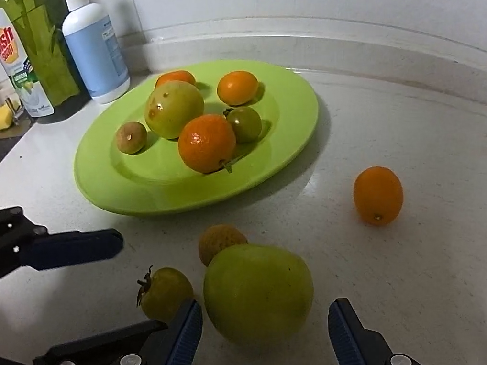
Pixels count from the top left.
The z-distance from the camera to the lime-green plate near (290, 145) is 19.6 cm.
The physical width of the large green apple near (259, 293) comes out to 4.5 cm.
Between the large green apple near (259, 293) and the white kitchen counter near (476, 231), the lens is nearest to the large green apple.
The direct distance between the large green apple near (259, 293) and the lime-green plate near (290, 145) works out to 11.9 cm.
